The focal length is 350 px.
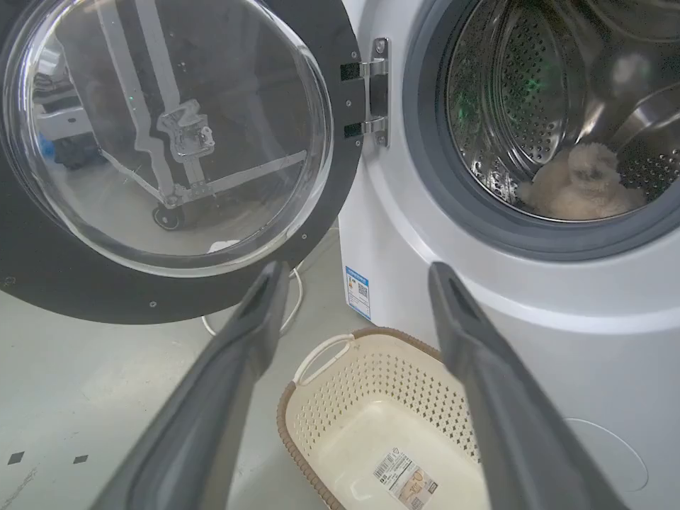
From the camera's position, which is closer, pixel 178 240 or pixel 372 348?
pixel 178 240

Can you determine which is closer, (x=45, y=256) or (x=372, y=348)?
(x=45, y=256)

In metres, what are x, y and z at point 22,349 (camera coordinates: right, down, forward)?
(-0.739, 0.220, 0.797)

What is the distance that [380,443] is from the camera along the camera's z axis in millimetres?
552

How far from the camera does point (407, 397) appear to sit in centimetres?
58.1

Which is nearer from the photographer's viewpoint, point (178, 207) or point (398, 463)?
point (178, 207)

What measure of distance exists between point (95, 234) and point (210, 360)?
380mm

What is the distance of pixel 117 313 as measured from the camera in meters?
0.406

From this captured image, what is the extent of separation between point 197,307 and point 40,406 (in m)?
0.499

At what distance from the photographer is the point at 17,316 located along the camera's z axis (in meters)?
0.901

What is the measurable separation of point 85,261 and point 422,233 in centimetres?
43.2

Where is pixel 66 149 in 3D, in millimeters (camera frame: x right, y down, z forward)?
(-267, -103, 336)

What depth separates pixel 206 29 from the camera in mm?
347

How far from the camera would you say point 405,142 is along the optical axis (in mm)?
489

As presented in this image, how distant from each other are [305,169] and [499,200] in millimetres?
276

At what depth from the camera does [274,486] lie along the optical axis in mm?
520

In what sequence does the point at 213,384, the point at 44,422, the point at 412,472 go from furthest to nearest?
the point at 44,422 > the point at 412,472 > the point at 213,384

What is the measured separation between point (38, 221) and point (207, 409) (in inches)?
15.17

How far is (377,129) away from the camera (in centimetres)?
49.5

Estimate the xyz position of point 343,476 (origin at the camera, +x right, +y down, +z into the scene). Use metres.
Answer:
(0.005, 0.333, 0.516)

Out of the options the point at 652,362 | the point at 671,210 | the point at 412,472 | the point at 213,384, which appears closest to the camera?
the point at 213,384

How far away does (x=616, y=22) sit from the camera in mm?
515

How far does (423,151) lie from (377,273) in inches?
9.84
